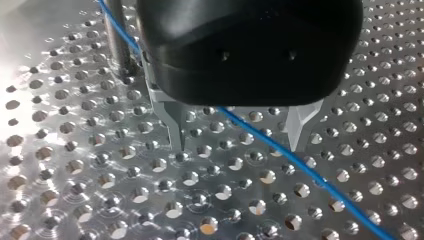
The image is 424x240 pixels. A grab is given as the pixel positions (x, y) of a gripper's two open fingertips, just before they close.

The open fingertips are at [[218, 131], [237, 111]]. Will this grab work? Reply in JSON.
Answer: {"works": true}

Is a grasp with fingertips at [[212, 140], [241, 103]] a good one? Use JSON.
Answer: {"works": true}

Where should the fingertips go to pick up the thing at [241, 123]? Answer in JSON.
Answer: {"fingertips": [[224, 157], [269, 109]]}

